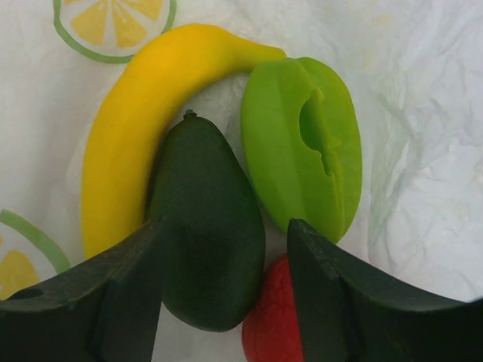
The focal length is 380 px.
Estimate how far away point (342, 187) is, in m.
0.15
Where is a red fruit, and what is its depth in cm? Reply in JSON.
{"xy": [270, 339], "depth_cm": 15.6}
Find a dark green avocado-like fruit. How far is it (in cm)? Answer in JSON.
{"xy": [204, 222], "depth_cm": 15.1}
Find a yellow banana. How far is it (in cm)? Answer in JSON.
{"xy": [130, 126], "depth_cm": 15.0}
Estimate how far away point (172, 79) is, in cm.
15.4
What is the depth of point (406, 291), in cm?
7.7
